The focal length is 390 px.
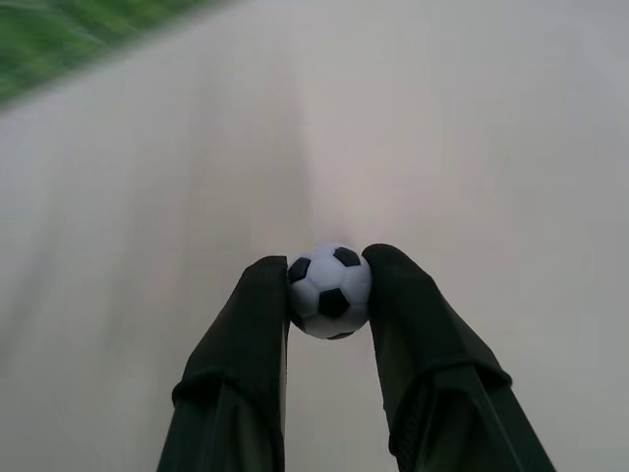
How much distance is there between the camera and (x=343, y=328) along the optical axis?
0.085 metres

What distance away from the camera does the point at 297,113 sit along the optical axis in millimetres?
218

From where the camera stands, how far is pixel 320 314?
0.084 metres

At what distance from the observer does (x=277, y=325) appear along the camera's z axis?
68mm

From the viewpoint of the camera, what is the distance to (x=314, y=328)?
0.086 meters

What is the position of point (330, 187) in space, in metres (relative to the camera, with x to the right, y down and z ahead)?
(0.010, -0.023, 0.186)

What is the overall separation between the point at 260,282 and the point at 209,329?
0.56 inches

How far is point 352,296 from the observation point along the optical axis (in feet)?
0.275

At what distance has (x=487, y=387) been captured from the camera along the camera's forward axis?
0.203ft

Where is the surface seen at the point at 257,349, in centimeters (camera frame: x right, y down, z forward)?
(-0.8, 1.8, 6.2)

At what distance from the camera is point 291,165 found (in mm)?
197

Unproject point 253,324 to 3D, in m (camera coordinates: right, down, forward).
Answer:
(-0.010, 0.015, 0.066)

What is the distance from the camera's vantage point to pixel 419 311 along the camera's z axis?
69 mm
